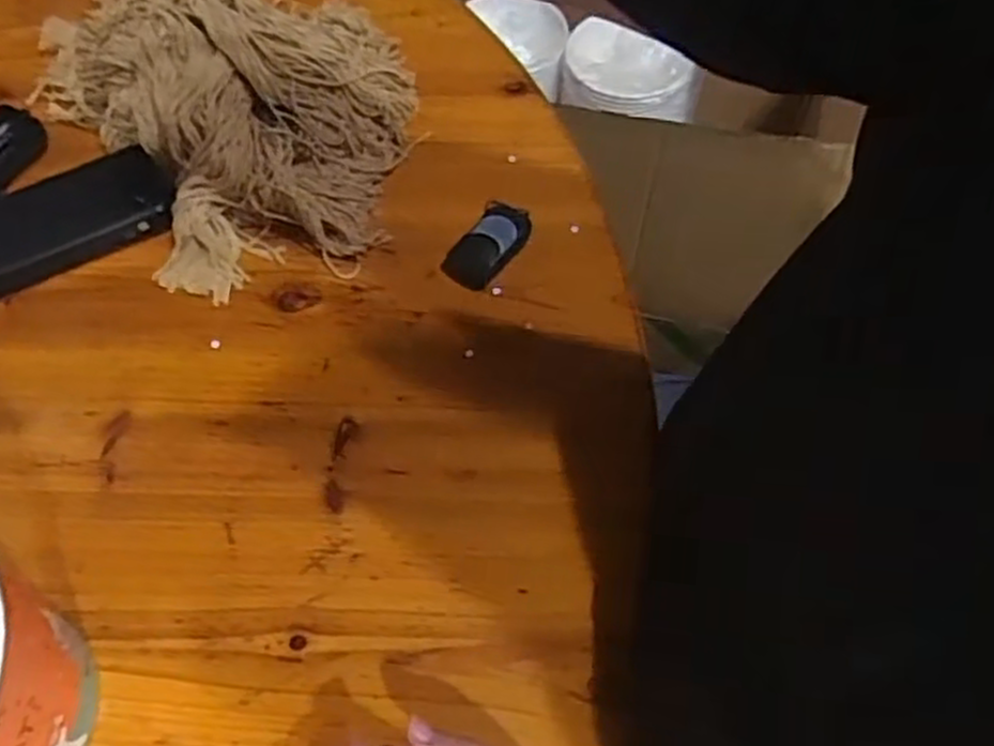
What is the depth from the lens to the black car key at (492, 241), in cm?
58.1
